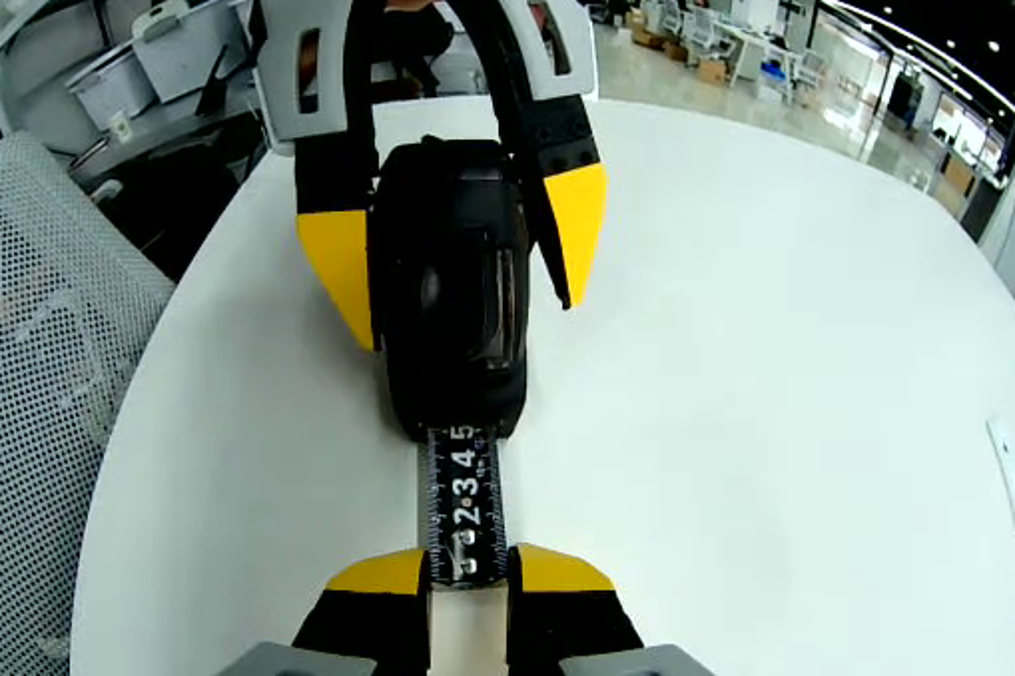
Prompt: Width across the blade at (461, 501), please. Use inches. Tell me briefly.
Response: A gripper closing on the blade at (461, 501) needs an opening of about 0.8in.

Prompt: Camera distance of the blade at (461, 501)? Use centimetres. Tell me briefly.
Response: The distance between the lens and the blade at (461, 501) is 12.3cm.

